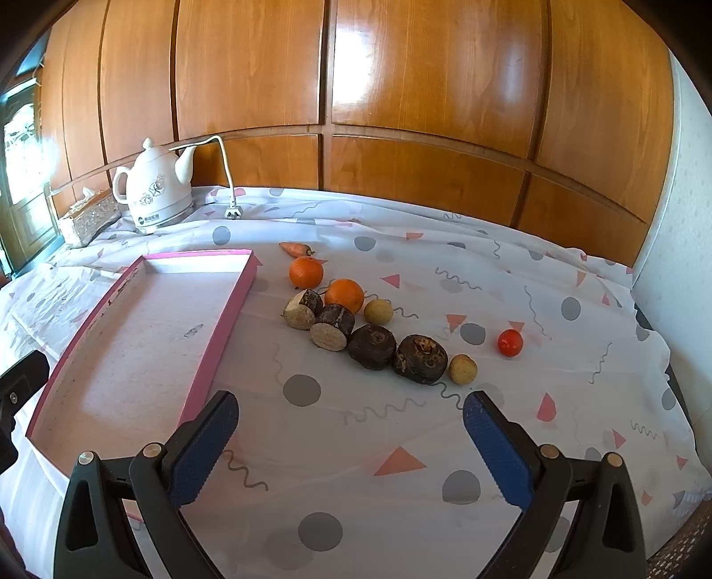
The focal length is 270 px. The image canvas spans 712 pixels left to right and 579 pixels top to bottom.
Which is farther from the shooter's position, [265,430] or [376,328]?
[376,328]

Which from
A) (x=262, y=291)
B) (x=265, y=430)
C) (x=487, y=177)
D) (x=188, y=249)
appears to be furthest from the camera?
(x=487, y=177)

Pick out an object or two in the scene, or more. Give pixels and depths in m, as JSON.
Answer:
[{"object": "red cherry tomato", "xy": [510, 342], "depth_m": 0.246}, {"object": "shallow pink-rimmed tray", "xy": [232, 307], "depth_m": 0.248}, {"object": "small carrot", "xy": [295, 248], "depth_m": 0.359}]

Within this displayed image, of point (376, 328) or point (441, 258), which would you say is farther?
point (441, 258)

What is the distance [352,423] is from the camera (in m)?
0.195

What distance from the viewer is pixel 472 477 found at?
0.520 ft

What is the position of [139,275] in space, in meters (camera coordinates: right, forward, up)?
(-0.301, 0.301, 0.051)

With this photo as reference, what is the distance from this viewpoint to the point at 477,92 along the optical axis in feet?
1.030

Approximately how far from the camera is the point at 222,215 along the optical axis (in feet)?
1.554

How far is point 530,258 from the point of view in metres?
0.357

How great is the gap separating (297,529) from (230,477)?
5.8cm

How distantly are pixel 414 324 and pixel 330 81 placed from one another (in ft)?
1.454

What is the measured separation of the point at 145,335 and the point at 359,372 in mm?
231

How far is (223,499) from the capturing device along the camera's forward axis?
13.6 centimetres

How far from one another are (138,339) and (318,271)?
21.9 cm

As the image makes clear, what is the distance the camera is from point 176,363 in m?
0.213

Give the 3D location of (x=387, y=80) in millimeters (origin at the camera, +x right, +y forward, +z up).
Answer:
(62, 339, 392)

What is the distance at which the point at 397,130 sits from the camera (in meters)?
0.403
